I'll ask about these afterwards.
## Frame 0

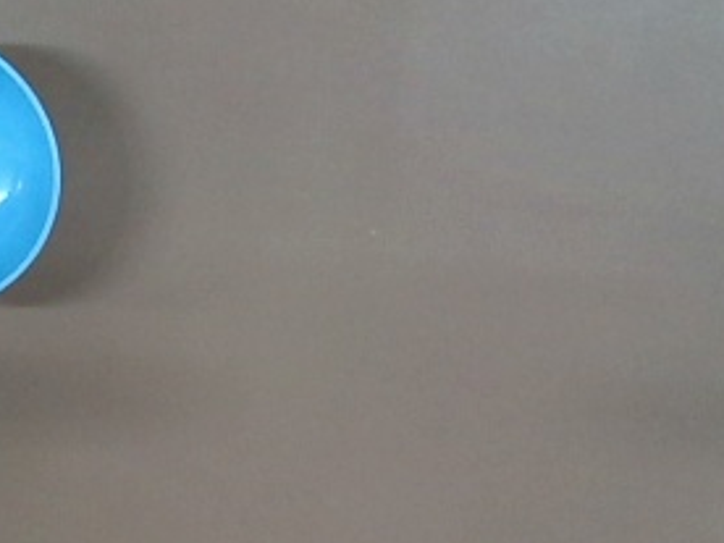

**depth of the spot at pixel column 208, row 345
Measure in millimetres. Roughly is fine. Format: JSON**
{"value_mm": 541}

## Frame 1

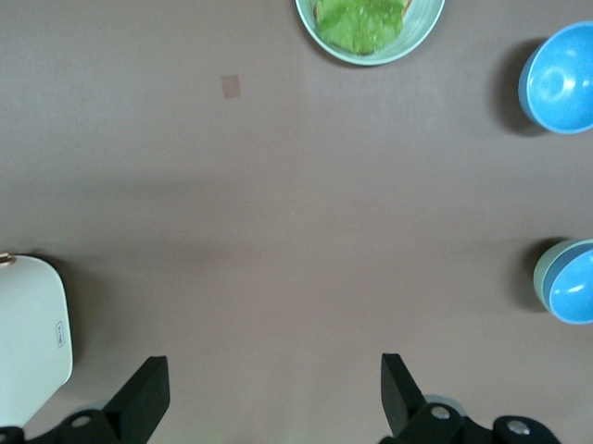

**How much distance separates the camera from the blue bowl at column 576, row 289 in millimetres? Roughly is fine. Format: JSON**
{"value_mm": 567}

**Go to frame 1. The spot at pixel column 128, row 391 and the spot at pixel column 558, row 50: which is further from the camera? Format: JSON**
{"value": "spot at pixel column 558, row 50"}

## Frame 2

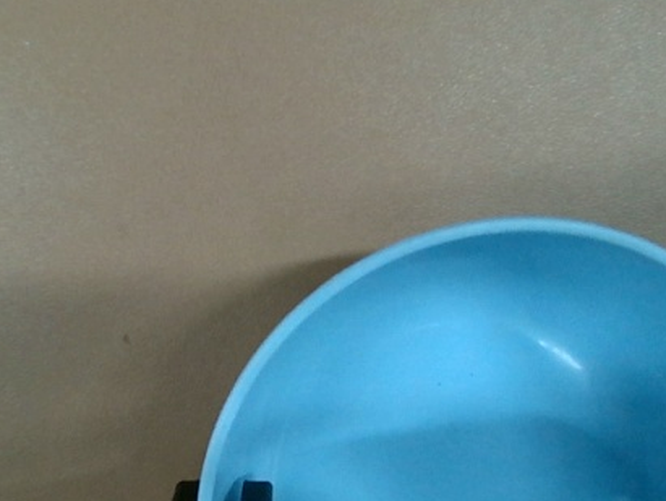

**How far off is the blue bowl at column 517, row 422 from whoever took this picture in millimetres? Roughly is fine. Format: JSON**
{"value_mm": 185}

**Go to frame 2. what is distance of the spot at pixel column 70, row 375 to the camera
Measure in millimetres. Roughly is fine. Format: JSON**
{"value_mm": 175}

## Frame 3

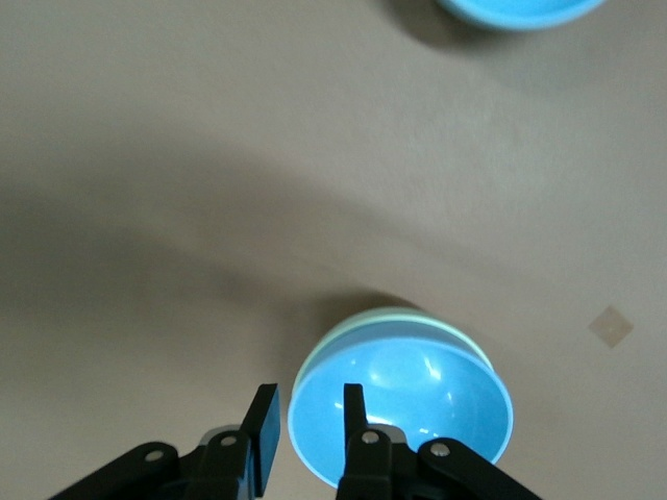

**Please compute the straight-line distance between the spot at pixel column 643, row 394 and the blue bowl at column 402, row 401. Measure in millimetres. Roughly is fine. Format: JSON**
{"value_mm": 197}

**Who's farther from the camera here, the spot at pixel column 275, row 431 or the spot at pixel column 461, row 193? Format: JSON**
{"value": "spot at pixel column 461, row 193"}

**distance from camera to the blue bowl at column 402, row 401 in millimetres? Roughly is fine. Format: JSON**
{"value_mm": 299}

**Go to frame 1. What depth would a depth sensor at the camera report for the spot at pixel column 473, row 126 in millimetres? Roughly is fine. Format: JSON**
{"value_mm": 524}

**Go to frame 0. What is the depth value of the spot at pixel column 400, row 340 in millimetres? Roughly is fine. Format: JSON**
{"value_mm": 551}

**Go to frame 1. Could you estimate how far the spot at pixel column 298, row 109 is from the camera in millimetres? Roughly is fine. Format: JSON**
{"value_mm": 510}

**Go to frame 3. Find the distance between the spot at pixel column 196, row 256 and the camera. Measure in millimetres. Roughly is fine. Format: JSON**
{"value_mm": 288}

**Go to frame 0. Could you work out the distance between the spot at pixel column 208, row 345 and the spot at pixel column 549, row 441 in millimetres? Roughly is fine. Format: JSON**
{"value_mm": 196}

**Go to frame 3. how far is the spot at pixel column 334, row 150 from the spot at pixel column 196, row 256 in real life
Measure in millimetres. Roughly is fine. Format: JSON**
{"value_mm": 123}

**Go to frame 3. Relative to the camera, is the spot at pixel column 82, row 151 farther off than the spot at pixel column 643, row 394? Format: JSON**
{"value": false}

